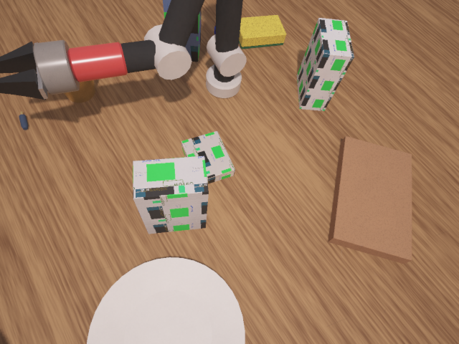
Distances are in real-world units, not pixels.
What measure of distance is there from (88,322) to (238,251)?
25.6 cm

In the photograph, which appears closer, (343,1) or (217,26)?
(217,26)

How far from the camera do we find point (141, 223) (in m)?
0.57

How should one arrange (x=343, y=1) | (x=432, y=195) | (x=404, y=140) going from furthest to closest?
(x=343, y=1) > (x=404, y=140) > (x=432, y=195)

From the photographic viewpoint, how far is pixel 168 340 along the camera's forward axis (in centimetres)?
48.9

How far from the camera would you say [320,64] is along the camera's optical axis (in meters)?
0.61

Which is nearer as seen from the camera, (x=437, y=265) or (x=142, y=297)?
(x=142, y=297)

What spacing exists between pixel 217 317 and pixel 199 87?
1.551ft

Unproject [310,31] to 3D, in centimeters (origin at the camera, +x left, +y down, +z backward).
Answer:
(-21.2, -36.5, -84.8)

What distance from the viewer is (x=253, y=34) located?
2.542 feet

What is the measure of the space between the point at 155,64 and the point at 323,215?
400 mm

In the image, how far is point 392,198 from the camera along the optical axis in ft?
2.00

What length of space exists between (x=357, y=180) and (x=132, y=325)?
1.526ft

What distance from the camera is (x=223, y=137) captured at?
2.200 ft

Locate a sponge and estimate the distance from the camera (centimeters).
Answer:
[261, 31], 78.1 centimeters

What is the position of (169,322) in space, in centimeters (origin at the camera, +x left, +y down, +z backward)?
(9.2, 23.2, -50.0)

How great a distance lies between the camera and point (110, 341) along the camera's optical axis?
47.6 cm

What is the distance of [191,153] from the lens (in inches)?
24.28
